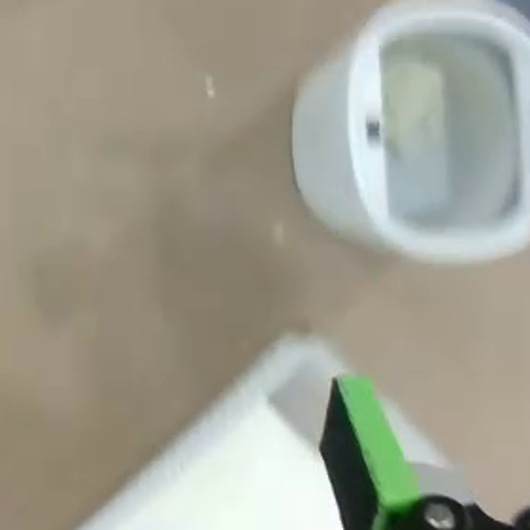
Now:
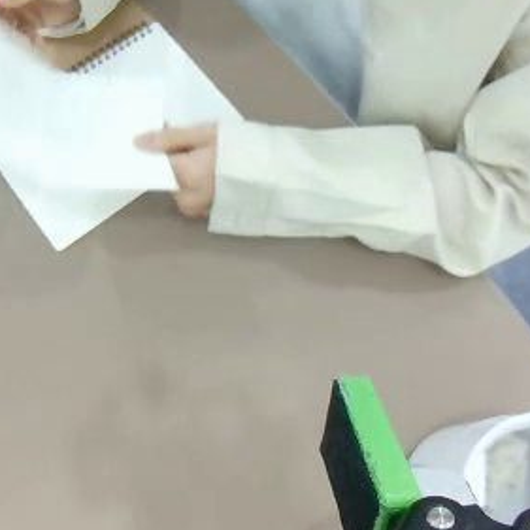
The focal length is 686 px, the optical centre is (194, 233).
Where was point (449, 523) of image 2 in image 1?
on the gripper
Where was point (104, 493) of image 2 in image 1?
out of view
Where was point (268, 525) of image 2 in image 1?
[138, 172]
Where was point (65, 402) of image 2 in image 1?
out of view
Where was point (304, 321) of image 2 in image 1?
out of view
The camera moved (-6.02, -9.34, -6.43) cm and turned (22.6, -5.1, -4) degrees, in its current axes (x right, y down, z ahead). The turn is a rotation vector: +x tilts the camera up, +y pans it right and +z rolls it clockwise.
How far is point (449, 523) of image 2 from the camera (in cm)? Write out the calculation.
Match in image 1: it moves with the camera, so can't triangulate
Estimated depth ≈ 9.1 cm
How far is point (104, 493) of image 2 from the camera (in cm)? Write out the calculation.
Match in image 1: out of view, so can't triangulate
Estimated depth ≈ 52.3 cm
